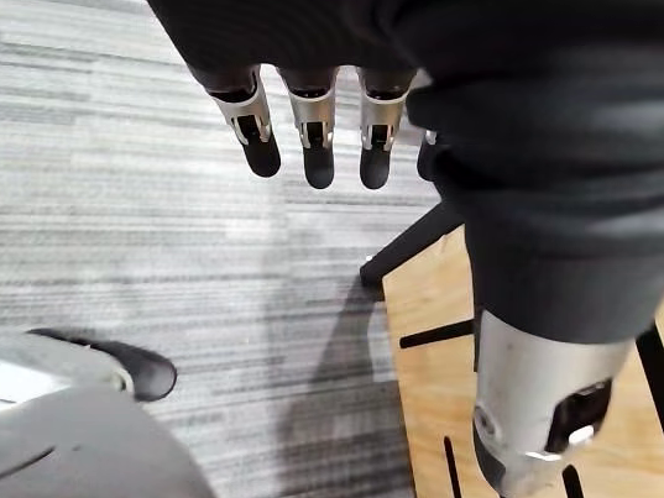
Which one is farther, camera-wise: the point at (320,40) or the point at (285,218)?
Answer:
the point at (285,218)
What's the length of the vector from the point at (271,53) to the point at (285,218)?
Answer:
24.1 inches
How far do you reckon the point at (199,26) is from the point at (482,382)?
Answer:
3.8 inches
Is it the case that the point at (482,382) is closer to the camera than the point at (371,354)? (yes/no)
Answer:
yes
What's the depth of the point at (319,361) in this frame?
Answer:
25.0 inches
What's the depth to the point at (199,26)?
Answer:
3.4 inches
